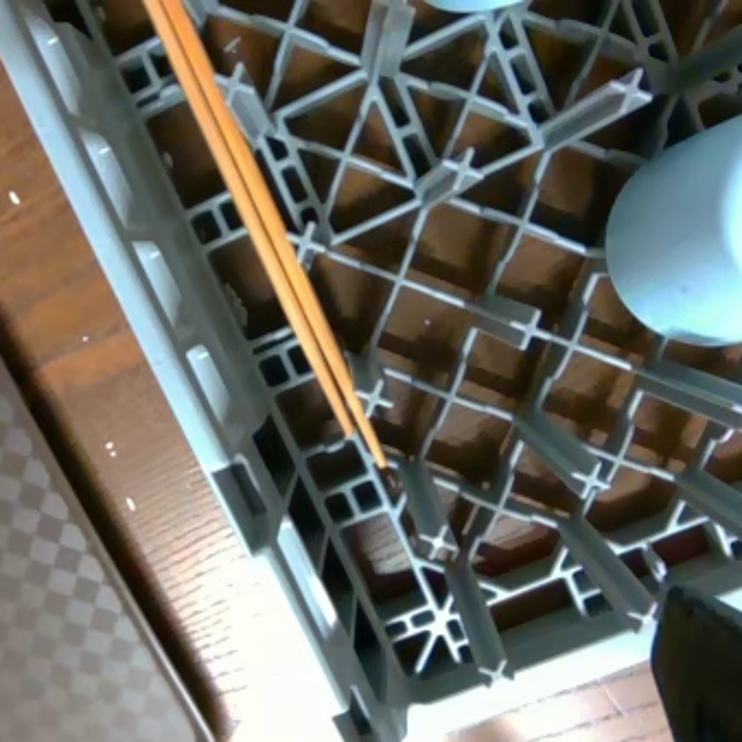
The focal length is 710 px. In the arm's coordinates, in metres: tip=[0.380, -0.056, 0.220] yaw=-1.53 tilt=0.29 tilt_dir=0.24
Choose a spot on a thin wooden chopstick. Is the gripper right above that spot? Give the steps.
Thin wooden chopstick: pixel (268, 233)
Where the gripper would land: (324, 397)
Offset right in the image ≈ -0.023 m
Offset up in the image ≈ 0.069 m
Image right, in the arm's axes = (cos(yaw), sin(yaw)) = (cos(-1.53), sin(-1.53)) = (0.041, -0.999)
Image up, in the arm's axes = (-sin(yaw), cos(yaw)) = (0.999, 0.041)
Move = offset right × image right + offset up × image up = -0.023 × (0.041, -0.999) + 0.069 × (0.999, 0.041) = (0.068, 0.026) m
Target = tip + move = (0.380, -0.056) + (0.068, 0.026) = (0.448, -0.030) m
Distance to move = √(0.068² + 0.026²) = 0.073 m
Lined up (within 0.02 m)? 0.073 ≥ 0.02, so no
